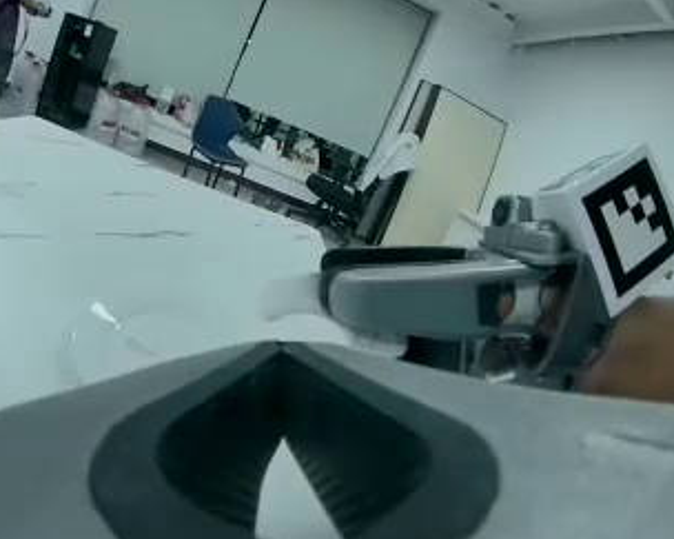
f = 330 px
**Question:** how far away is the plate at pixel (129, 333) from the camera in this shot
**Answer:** approximately 0.9 ft

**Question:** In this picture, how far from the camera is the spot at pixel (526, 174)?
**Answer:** approximately 9.6 ft

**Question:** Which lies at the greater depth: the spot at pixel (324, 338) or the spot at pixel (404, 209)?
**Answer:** the spot at pixel (404, 209)

